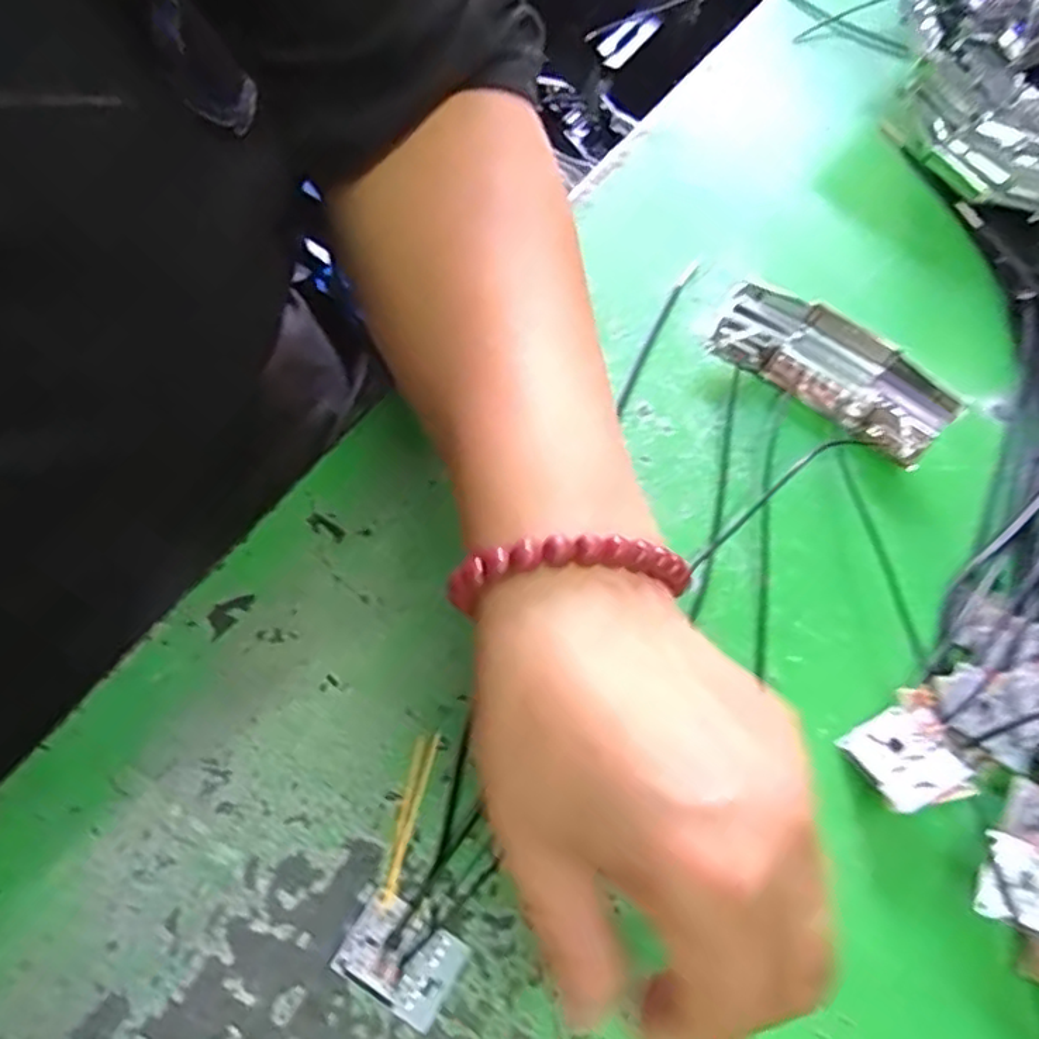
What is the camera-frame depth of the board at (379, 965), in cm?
23.0
